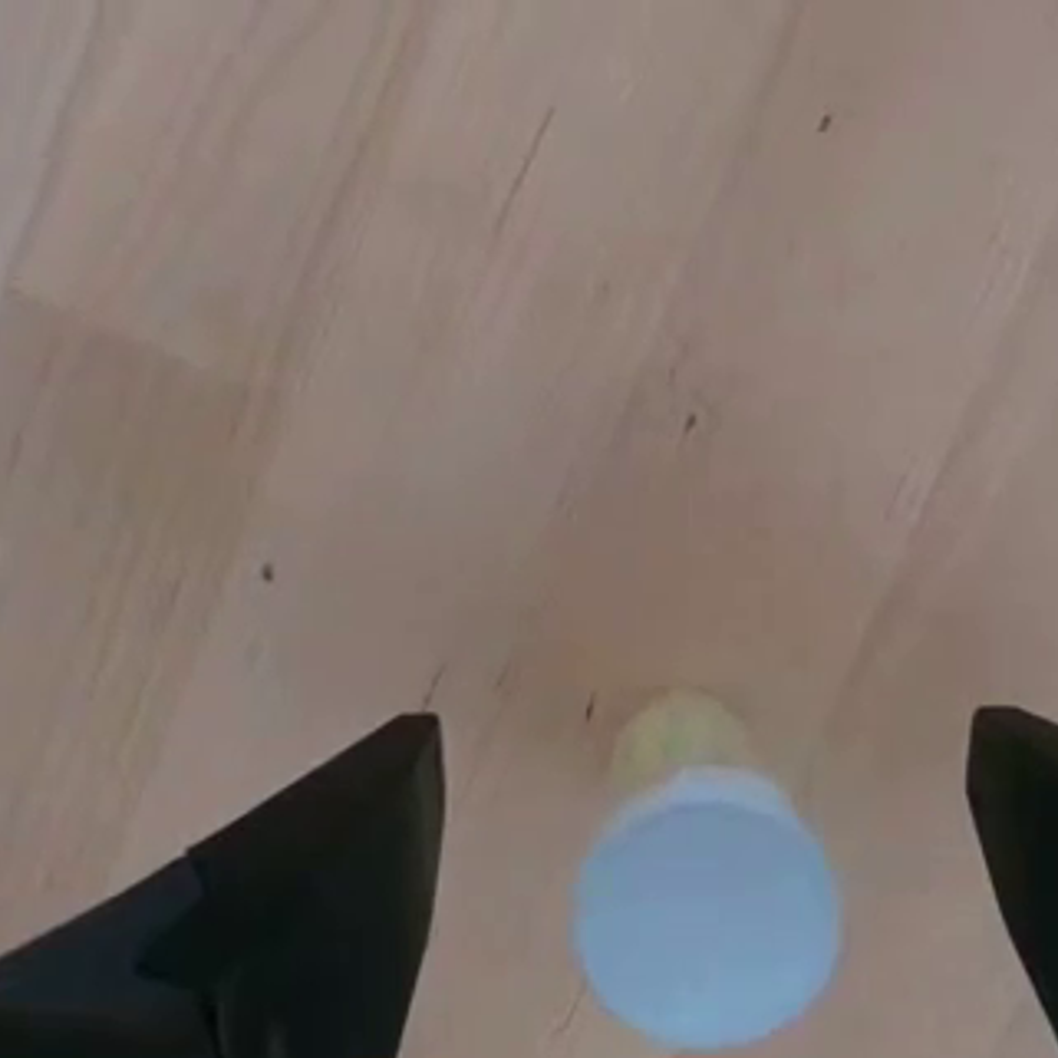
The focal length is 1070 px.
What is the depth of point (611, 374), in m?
0.161
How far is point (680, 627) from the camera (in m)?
0.164
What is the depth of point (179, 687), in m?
0.169
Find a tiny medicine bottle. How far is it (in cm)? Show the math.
Position in the image: (706, 888)
Edge pixels: (579, 961), (795, 810)
Span in the image = √((795 − 579)² + (961 − 810)²) = 264 px
True span ≈ 2.6 cm
Depth = focal length × true span / span in the image = 1070 × 2.6 / 264 = 10.5 cm
